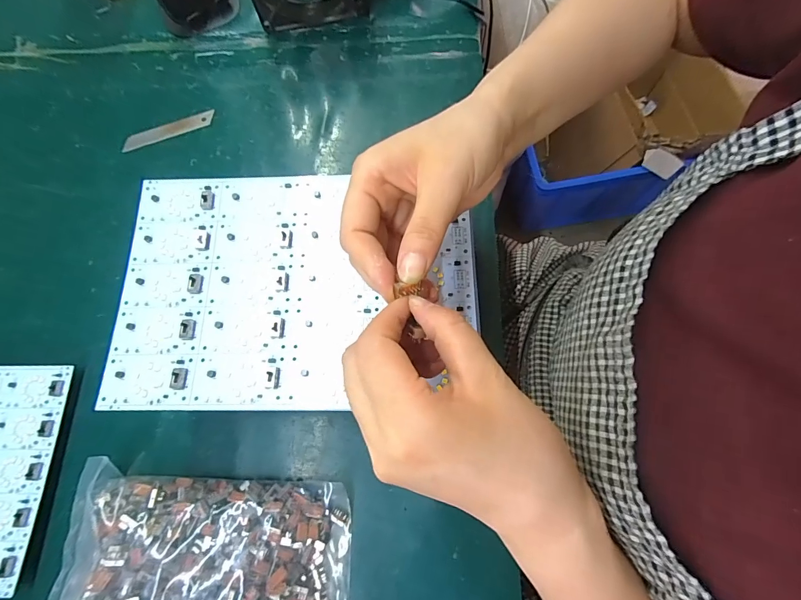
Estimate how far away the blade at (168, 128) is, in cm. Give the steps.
Opposite edges: (122, 146), (213, 116)
Physical span ≈ 10.2 cm
Span in pixels = √((213 - 122)² + (146 - 116)²) = 96 px
Focal length ≈ 390 px
Distance = focal length × physical span / span in pixels = 390 × 10.2 / 96 = 41.4 cm
